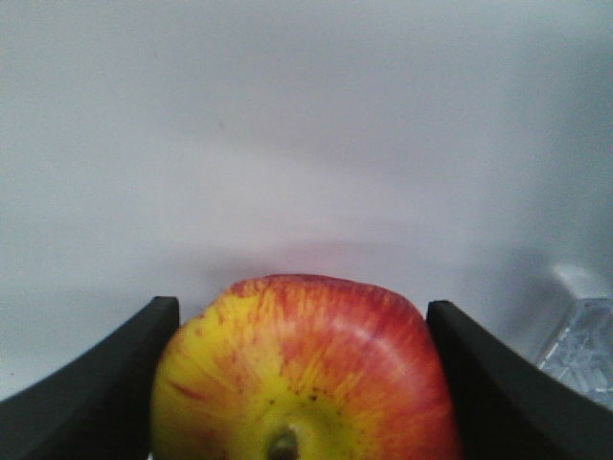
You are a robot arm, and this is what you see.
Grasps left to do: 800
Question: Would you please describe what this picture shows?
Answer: A red and yellow apple sits between two dark gripper fingers in front of a plain pale surface, with a clear, shiny object at the right edge.

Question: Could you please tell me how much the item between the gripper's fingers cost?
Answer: Sorry, I can't tell its price from the photo.

Question: What's the distance from my viewpoint to the surface at x=467, y=133 (m)? Round it. Leave out the unit.
Answer: 0.13

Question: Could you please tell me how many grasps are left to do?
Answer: 800 grasps are left.

Question: How much distance separates the camera from the apple at x=304, y=373 (m)? Round it. Leave out the unit.
Answer: 0.09

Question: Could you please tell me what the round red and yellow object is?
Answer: It looks like an apple.

